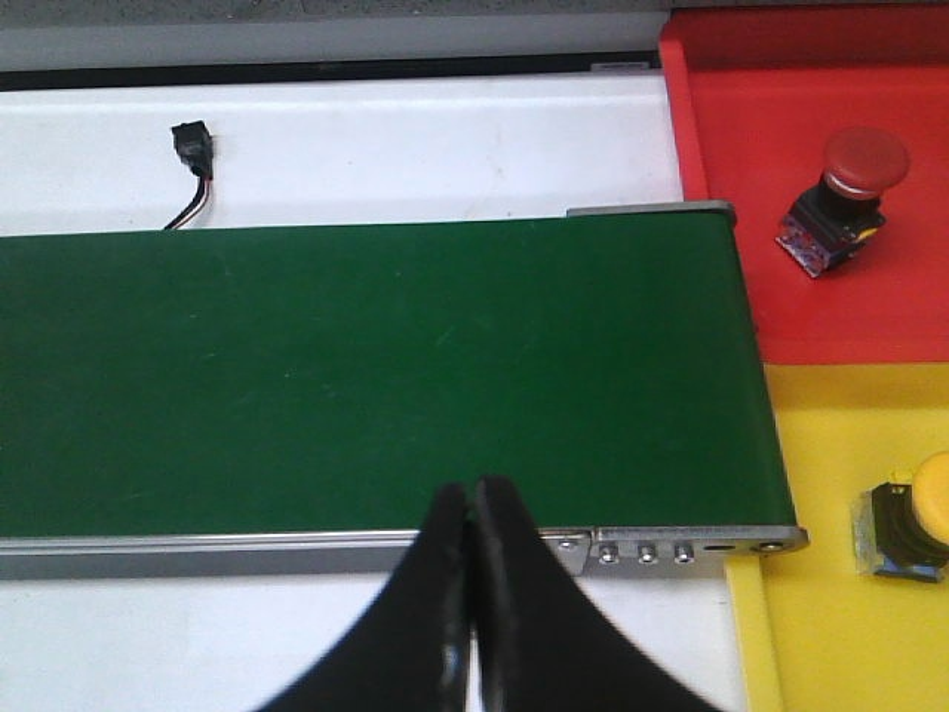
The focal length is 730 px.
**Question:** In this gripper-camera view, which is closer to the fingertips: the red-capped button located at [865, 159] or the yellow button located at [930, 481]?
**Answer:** the yellow button

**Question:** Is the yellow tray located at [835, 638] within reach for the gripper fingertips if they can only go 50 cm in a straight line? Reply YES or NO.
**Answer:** YES

